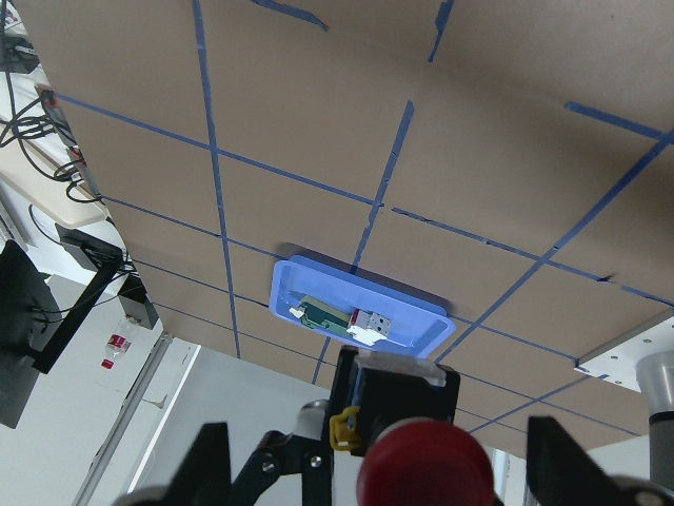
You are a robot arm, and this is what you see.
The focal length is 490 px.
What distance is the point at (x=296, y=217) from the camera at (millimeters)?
Roughly 755 millimeters.
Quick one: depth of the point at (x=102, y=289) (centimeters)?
About 128.7 centimeters.
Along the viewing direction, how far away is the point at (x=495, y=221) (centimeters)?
It's 62.7 centimeters away.
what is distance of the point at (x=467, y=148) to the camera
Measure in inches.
Close to 21.2 inches.
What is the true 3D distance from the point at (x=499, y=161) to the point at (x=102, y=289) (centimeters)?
Estimated: 112.0 centimeters.
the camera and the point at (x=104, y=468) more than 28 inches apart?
Yep.
